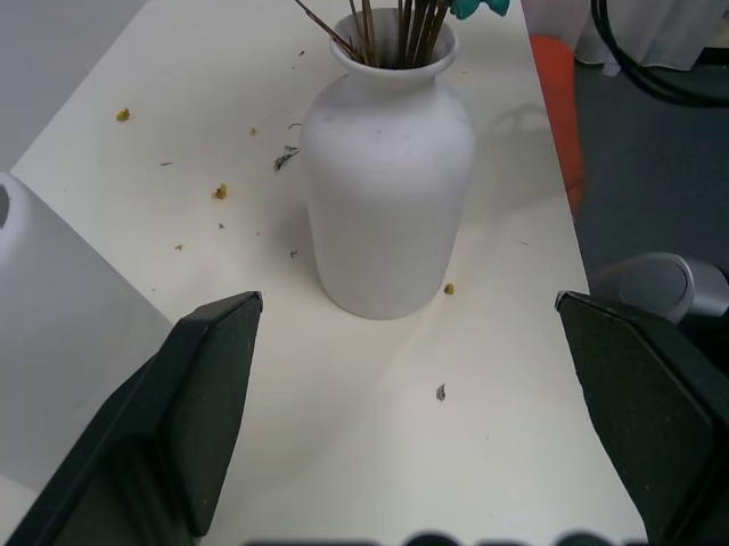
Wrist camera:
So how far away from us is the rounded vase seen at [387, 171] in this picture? 16.4 cm
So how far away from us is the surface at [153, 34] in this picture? 41.2 cm
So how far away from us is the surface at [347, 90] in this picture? 16.2 cm
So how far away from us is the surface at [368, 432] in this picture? 20.6 cm
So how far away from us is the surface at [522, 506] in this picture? 18.8 cm
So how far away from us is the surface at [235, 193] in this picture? 29.3 cm
